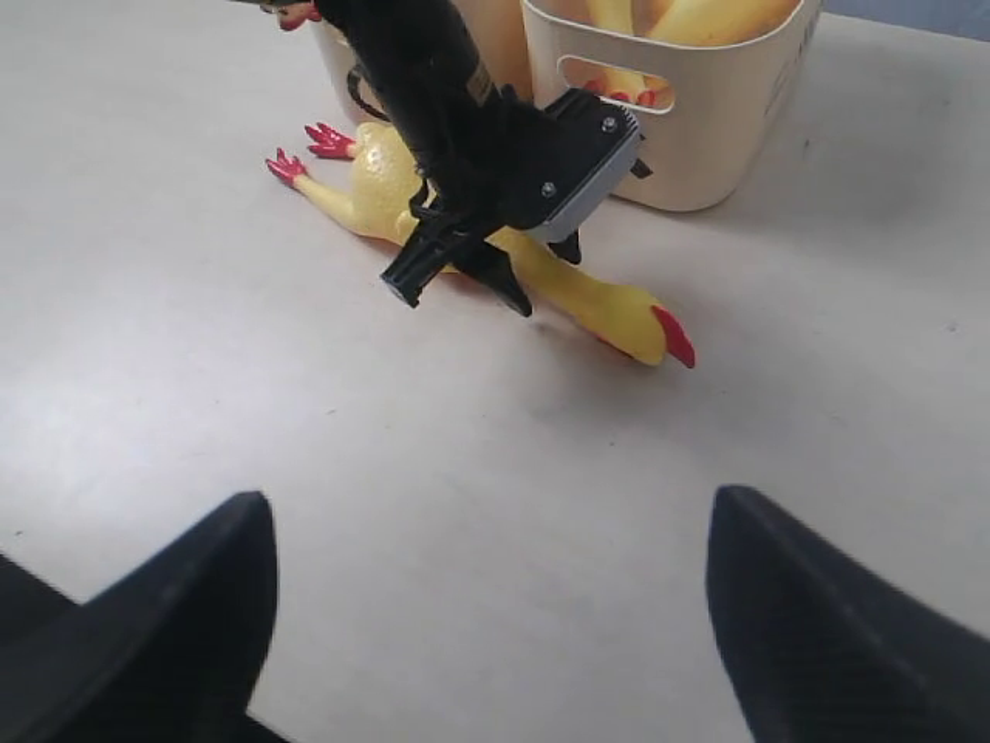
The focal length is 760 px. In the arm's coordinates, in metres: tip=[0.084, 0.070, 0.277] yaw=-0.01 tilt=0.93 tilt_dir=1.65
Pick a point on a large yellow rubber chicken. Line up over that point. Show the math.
Large yellow rubber chicken: pixel (627, 318)
Where the gripper would land: (547, 741)
Offset right in the picture ~ 0.054 m
Offset up in the picture ~ 0.214 m
Picture right, in the arm's axes = (cos(yaw), sin(yaw)) = (cos(-0.01), sin(-0.01)) = (1.000, -0.010)
Picture up, in the arm's axes = (-sin(yaw), cos(yaw)) = (0.010, 1.000)
Move = offset right * picture right + offset up * picture up = 0.054 * (1.000, -0.010) + 0.214 * (0.010, 1.000) = (0.056, 0.213) m
Target = tip + move = (0.084, 0.070) + (0.056, 0.213) = (0.140, 0.283) m
Distance to move = sqrt(0.056**2 + 0.213**2) = 0.220 m
Already lined up (within 0.02 m)? 0.220 >= 0.02, so no
